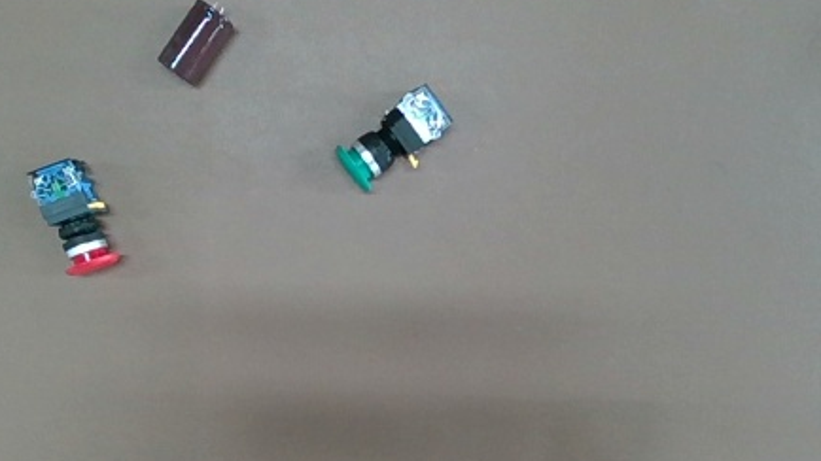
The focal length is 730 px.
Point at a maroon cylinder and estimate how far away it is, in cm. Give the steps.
Position in the image: (205, 33)
Opposite edges: (176, 75), (220, 9)
Span in pixels = sqrt((220 - 176)^2 + (75 - 9)^2) = 79 px
Real span ≈ 5.4 cm
Depth = focal length * real span / span in pixels = 730 * 5.4 / 79 = 49.9 cm
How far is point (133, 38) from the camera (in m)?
0.52
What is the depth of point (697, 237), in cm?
53.4
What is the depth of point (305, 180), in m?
0.53
